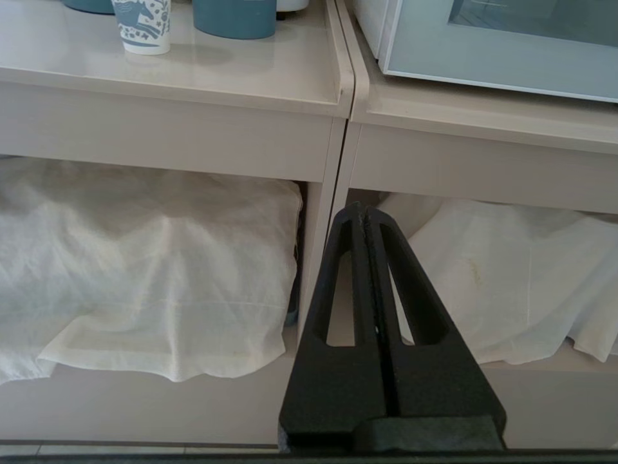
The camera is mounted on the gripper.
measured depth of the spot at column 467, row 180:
52 centimetres
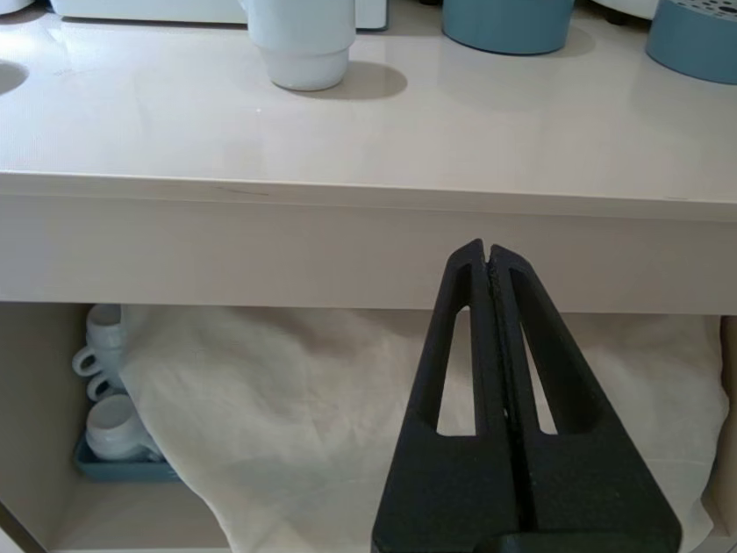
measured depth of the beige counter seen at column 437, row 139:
37 centimetres
